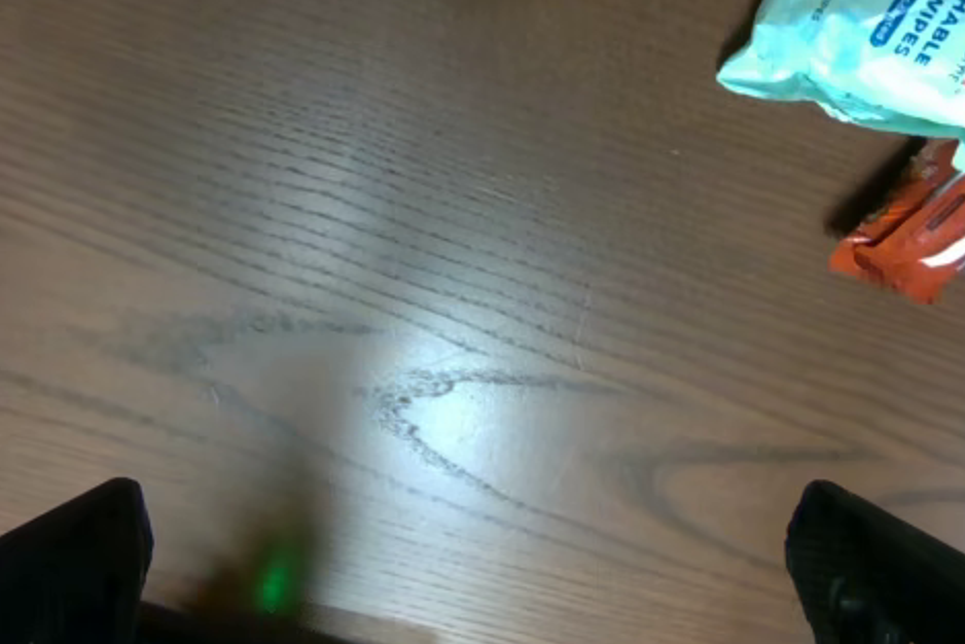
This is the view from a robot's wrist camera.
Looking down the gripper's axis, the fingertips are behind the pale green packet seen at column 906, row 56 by 0.13 meters.
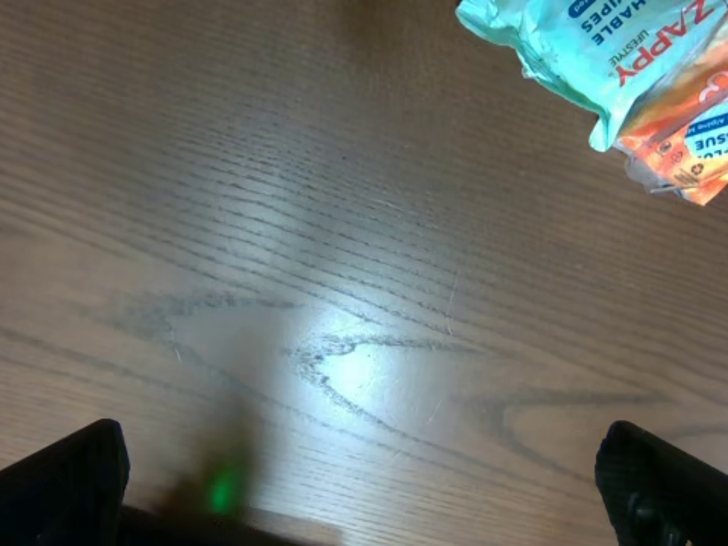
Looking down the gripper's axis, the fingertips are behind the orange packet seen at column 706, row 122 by 0.12 meters.
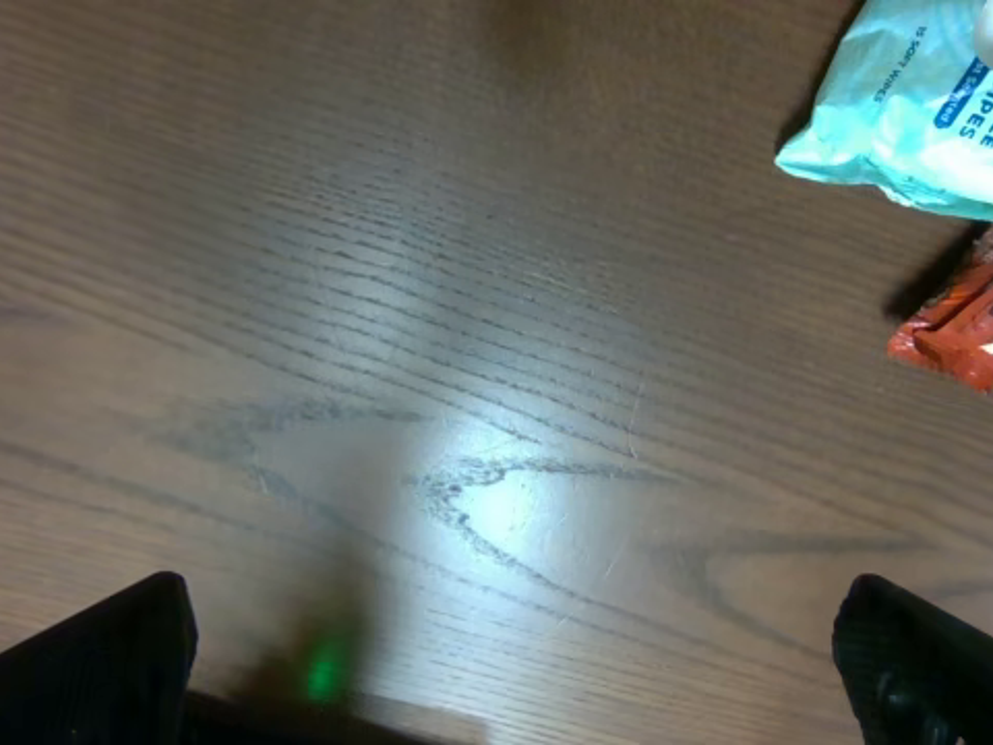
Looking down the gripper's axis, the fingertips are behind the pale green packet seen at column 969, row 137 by 0.12 meters.
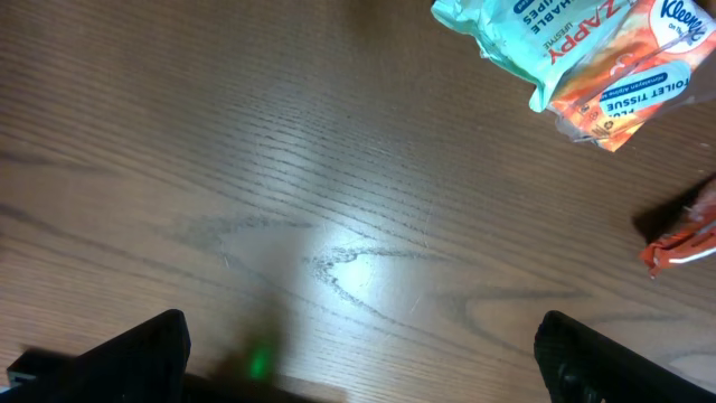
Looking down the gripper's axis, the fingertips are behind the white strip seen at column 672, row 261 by 0.14 meters.
